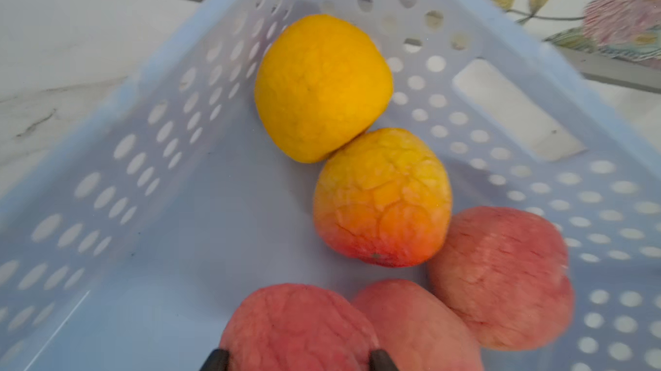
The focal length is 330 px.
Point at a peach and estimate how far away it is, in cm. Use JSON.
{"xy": [496, 270], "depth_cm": 14.4}
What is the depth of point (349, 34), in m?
0.14
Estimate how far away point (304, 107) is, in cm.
13.4
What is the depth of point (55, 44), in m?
0.17
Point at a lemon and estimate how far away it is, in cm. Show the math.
Pixel: (324, 84)
Endpoints: (262, 122), (374, 45)
Apparent size = sqrt((374 - 262)**2 + (122 - 45)**2) = 136 px
Actual size ~ 5.7 cm
Depth = focal length * actual size / apparent size = 330 * 5.7 / 136 = 13.8 cm
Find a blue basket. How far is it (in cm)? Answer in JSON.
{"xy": [159, 218], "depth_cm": 15.3}
